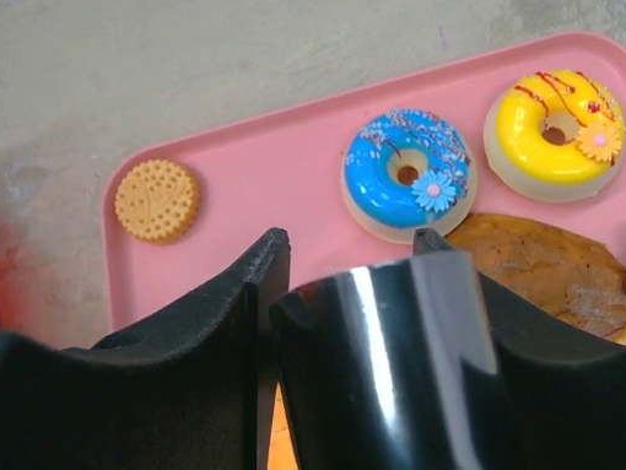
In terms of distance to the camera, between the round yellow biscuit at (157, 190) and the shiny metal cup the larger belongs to the round yellow biscuit.
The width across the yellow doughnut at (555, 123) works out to 0.066 metres.
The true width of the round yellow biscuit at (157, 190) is 0.047 metres.
